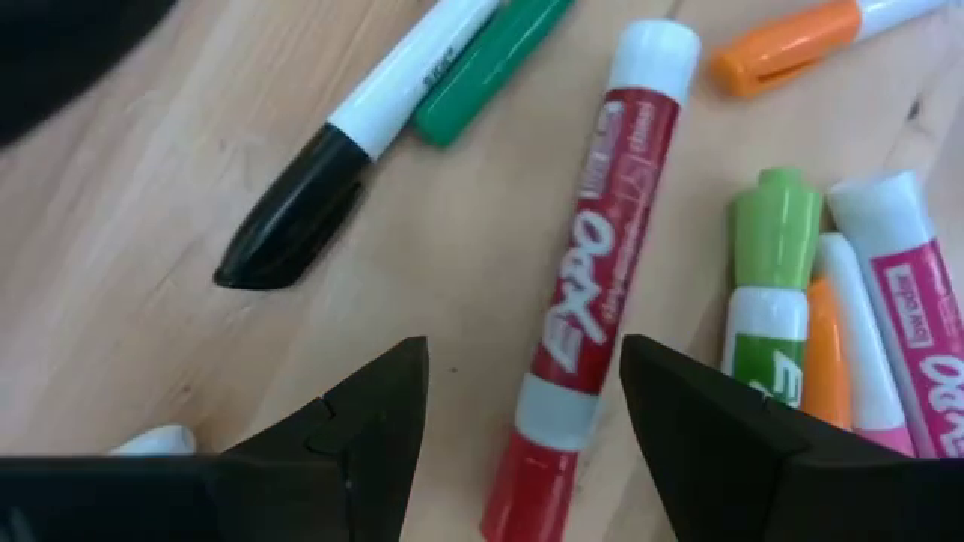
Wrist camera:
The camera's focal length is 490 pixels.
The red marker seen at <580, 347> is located 1.3 cm from the end effector's fingertips.
